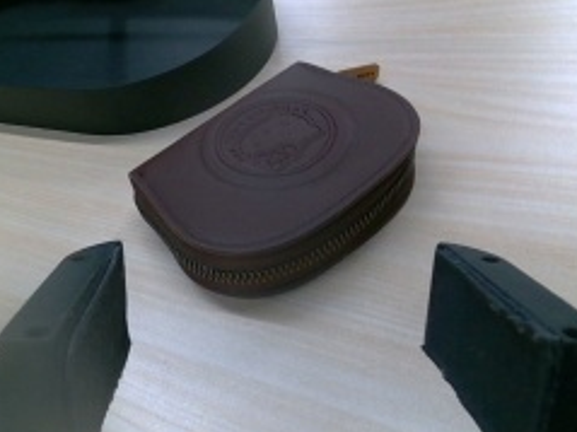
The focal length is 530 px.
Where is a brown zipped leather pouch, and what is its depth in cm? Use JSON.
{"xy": [288, 167], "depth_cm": 19.4}
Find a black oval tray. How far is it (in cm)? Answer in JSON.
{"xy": [204, 71], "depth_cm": 26.0}
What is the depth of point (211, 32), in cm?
32.2
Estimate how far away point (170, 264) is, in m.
0.213
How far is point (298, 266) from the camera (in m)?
0.179
